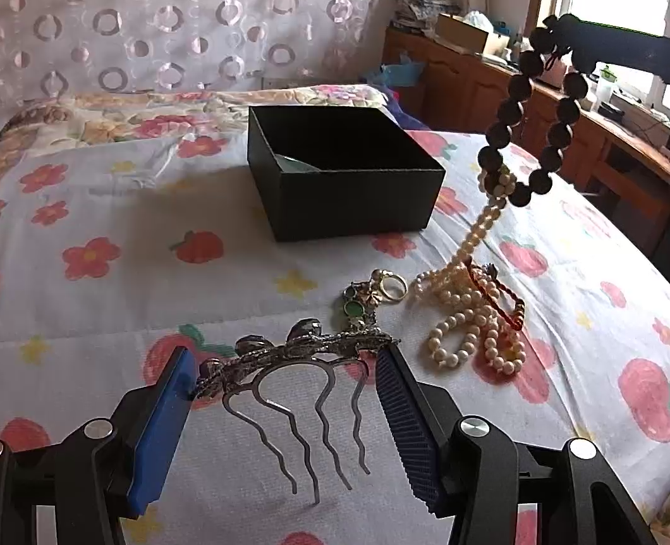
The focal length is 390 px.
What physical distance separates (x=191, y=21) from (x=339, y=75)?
903mm

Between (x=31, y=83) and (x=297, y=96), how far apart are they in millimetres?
1454

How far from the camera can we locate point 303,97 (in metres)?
1.31

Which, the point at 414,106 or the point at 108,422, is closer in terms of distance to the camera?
the point at 108,422

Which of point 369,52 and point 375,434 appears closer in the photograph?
point 375,434

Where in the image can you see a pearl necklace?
(467, 304)

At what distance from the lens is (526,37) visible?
1.60 m

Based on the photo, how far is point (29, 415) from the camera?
0.461 feet

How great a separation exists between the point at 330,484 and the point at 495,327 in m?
0.14

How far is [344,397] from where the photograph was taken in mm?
191

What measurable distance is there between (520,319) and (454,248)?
0.09m

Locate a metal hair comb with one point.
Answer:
(300, 347)

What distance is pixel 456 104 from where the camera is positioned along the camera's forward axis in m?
1.72

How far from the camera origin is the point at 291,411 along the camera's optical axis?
0.18 metres

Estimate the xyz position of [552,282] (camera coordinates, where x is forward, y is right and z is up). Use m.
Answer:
(0.291, 0.184, -0.011)

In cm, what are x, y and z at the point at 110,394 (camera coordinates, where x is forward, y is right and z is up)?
(16.4, -10.9, -6.3)

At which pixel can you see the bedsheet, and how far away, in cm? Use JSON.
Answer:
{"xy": [97, 304], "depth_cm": 20.2}

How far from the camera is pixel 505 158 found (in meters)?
0.48

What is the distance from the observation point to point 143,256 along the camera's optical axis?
0.24m

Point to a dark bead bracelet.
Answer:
[514, 116]

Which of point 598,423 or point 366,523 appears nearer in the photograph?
point 366,523

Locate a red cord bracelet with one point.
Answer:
(499, 292)
